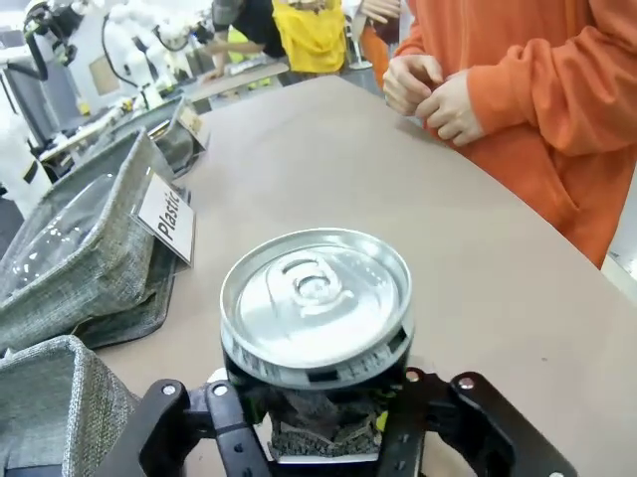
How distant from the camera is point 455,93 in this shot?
1.210 feet

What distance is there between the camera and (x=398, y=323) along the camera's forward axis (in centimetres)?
10.4

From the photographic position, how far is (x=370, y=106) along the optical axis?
61.5 cm

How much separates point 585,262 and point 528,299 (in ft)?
0.231

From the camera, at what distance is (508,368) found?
19.8 centimetres

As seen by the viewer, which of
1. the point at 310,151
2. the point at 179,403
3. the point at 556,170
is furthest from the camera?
the point at 310,151

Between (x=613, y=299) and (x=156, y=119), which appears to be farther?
(x=156, y=119)

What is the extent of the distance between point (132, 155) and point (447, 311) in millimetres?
345

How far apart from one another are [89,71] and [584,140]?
3355 millimetres

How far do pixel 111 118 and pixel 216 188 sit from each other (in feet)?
7.396

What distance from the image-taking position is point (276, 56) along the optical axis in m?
2.260

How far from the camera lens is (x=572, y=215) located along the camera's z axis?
0.362 meters

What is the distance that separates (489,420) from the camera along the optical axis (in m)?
0.082

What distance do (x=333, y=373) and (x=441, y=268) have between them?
204 mm

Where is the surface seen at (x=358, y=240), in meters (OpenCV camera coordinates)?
(0.014, -0.002, 0.129)

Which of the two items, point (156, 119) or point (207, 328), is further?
point (156, 119)

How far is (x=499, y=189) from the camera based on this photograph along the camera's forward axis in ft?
1.123

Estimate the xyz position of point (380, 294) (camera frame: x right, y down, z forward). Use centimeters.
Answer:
(1.9, 1.5, 11.2)

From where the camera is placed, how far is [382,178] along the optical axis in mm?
408

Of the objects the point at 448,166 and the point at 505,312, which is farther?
the point at 448,166

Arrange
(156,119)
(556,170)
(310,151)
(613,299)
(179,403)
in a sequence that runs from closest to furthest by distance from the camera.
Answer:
(179,403) < (613,299) < (556,170) < (310,151) < (156,119)

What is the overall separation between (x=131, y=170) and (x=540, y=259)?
0.394 meters

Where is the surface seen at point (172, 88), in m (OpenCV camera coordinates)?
(-1.078, -1.151, 2.336)
